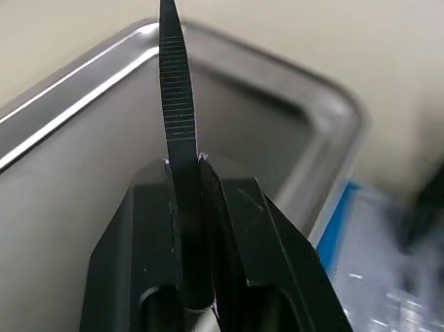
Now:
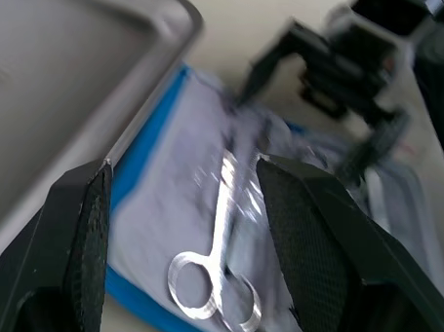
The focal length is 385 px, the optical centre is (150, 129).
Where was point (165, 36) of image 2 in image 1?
[325, 131]
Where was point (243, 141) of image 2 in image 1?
[424, 279]
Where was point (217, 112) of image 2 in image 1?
[390, 238]
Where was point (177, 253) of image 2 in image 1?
out of view
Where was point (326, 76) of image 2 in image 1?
out of view
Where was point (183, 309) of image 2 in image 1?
out of view
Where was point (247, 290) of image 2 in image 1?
out of view
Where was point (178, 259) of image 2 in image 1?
out of view
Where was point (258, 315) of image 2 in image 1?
out of view
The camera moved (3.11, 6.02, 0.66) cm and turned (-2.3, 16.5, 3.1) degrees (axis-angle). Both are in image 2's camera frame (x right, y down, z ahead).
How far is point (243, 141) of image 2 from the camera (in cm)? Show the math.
Match in image 1: (424, 279)
Lens distortion: small
Corrected for the turn = (424, 279) rotated by (2.3, -16.5, -3.1) degrees = (286, 232)
Shift in y = 232 - 141 = 91 px
Pixels from centre = 232 - 129 = 103 px
Depth = (focal length × move down - pixels from centre × move ahead) / shift = (385 × 6.02 - 103 × 0.66) / 91 = (2317.7 - 67.98) / 91 = 2249.72 / 91 = 24.7 cm
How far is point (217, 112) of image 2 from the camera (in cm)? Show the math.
Match in image 1: (390, 238)
Lens distortion: small
Corrected for the turn = (390, 238) rotated by (2.3, -16.5, -3.1) degrees = (259, 201)
Shift in y = 201 - 112 = 89 px
Pixels from centre = 201 - 129 = 72 px
Depth = (focal length × move down - pixels from centre × move ahead) / shift = (385 × 6.02 - 72 × 0.66) / 89 = (2317.7 - 47.52) / 89 = 2270.18 / 89 = 25.5 cm
